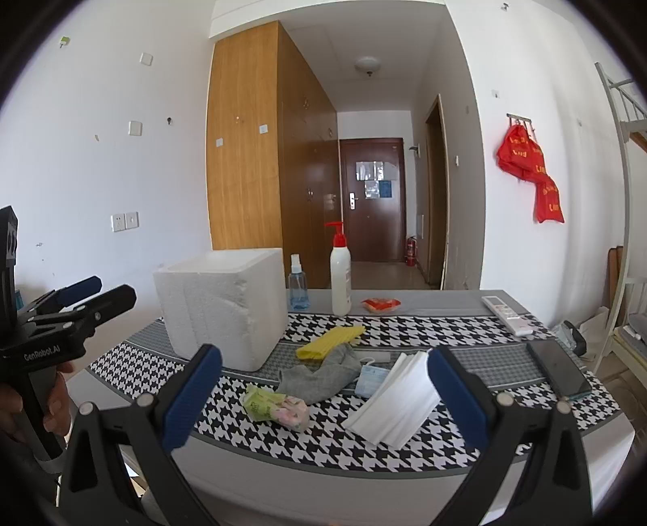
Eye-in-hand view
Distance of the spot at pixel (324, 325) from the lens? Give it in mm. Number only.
489
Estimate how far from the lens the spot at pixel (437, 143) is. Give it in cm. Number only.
229.6
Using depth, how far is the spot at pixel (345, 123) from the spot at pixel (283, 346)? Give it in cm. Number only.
398.8
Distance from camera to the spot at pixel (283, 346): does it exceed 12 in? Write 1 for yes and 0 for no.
1
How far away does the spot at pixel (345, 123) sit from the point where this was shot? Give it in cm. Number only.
344.6
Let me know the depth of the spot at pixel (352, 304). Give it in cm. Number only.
58.4
